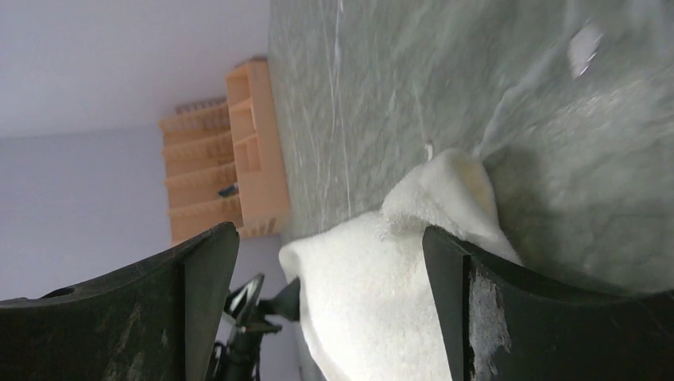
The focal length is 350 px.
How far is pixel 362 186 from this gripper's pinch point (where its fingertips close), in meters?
0.105

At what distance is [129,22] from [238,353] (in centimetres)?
57.9

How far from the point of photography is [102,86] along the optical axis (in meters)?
0.731

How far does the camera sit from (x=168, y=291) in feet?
0.297

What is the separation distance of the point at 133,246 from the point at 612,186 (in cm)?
101.5

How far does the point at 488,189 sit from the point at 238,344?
0.566m

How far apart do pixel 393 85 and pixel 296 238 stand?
18.50 inches

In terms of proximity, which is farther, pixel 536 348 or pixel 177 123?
pixel 177 123

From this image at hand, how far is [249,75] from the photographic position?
711 millimetres

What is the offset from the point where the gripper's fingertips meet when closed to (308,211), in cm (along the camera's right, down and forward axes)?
(-4.1, 1.2, 31.9)

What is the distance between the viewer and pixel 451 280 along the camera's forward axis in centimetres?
10.7

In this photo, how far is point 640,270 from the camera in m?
0.077

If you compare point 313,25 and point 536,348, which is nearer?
point 536,348

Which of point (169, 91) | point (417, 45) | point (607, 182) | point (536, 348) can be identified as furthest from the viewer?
point (169, 91)

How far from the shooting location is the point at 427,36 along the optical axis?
0.482 ft

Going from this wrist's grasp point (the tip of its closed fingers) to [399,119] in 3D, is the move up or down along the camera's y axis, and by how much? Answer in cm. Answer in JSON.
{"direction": "up", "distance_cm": 5.5}

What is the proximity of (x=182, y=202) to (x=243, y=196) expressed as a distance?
34.2 centimetres

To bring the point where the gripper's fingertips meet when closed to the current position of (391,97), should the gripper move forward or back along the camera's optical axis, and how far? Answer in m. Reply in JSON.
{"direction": "forward", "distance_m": 0.039}

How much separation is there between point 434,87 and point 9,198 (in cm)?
110.9

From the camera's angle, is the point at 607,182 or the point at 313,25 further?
the point at 313,25

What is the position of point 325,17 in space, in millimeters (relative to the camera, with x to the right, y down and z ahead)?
(-15, -142, 284)

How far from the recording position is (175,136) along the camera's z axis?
92.2 centimetres

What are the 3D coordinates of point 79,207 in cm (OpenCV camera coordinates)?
(-67.6, 4.8, 87.3)

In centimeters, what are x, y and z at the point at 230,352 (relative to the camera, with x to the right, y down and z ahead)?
(-18.8, 27.4, 57.4)

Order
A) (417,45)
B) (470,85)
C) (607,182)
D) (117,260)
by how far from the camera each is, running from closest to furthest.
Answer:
1. (607,182)
2. (470,85)
3. (417,45)
4. (117,260)

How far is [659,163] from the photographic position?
0.071m

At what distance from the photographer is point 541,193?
10.1 centimetres
